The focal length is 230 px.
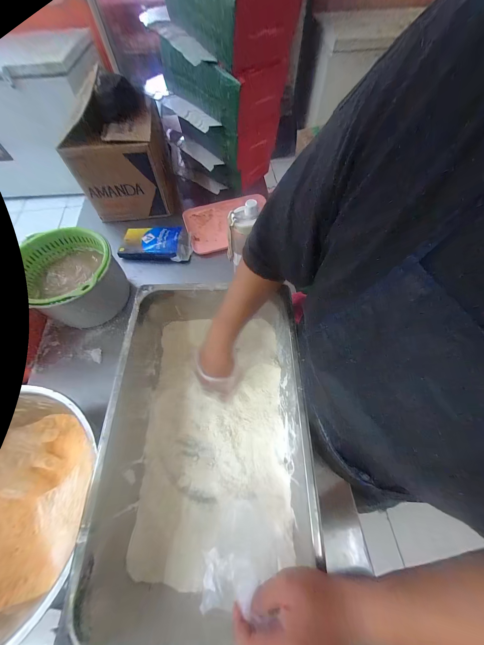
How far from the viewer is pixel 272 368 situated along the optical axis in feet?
1.657

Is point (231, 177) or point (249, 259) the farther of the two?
point (231, 177)

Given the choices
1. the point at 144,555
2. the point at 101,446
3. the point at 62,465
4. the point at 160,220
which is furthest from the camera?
the point at 160,220

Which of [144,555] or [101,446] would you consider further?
[144,555]

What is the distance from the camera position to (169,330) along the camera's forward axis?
1.882 feet

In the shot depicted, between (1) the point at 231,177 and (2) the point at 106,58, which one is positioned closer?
(1) the point at 231,177

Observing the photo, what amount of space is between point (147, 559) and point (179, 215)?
0.889 metres

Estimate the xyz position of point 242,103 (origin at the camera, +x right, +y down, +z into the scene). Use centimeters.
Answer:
(0.0, -56.3, 58.2)

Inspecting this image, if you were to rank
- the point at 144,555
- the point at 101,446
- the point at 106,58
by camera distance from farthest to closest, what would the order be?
the point at 106,58, the point at 144,555, the point at 101,446

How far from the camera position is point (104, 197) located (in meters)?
0.714

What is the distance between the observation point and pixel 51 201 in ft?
6.634

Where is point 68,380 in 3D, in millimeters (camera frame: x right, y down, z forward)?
(-417, 139, 543)

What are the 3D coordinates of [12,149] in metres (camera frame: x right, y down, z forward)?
(-1.808, -1.362, 1.780)

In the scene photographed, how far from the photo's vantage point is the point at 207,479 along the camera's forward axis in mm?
454

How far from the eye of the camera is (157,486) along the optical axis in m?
0.445

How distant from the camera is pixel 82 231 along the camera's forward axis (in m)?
0.551

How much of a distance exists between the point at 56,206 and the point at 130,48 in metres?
1.325

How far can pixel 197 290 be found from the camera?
0.484 m

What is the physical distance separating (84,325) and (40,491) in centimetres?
34.6

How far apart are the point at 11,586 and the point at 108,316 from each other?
1.647 ft

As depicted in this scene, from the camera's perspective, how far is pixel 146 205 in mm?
750

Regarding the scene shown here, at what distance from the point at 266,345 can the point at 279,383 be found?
0.323ft

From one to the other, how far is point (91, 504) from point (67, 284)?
49.4 centimetres
